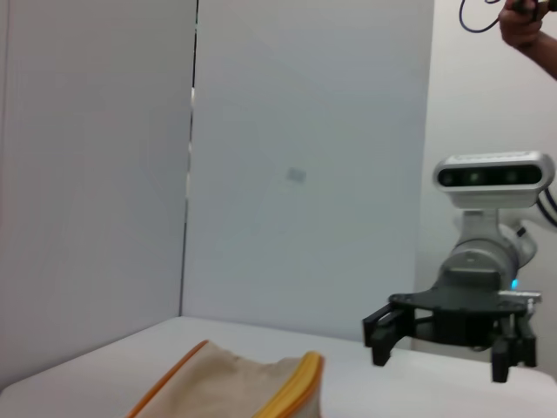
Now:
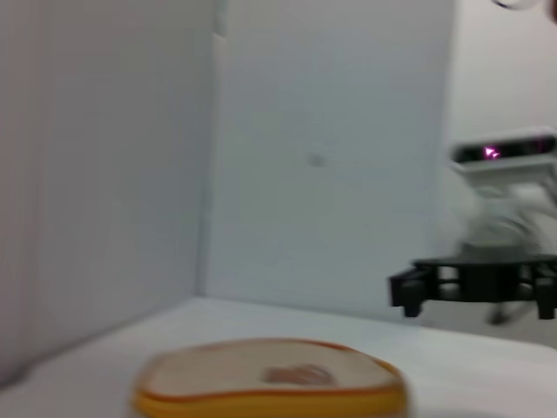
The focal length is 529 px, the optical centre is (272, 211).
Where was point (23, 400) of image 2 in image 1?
out of view
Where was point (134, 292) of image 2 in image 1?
[111, 310]
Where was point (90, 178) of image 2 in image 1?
[65, 191]
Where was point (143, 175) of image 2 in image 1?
[121, 189]
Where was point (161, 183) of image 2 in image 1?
[141, 197]
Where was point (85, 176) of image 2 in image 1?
[60, 189]
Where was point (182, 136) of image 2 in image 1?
[163, 149]
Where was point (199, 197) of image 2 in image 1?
[181, 212]
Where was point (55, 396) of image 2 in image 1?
out of view
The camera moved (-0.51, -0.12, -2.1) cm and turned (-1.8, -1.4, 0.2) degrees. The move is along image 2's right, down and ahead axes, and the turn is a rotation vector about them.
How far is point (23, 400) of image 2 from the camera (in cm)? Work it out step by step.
Same point in image 1: out of view, so can't triangulate
Estimated depth ≈ 53.1 cm
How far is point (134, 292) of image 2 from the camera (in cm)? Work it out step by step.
Same point in image 1: (111, 310)
Lens distortion: small
Corrected for the turn = (111, 310) rotated by (1.8, 1.4, -0.2) degrees = (126, 293)
Shift in x = 126 − 134 = -8 px, too small to triangulate
Estimated depth ≈ 79.1 cm
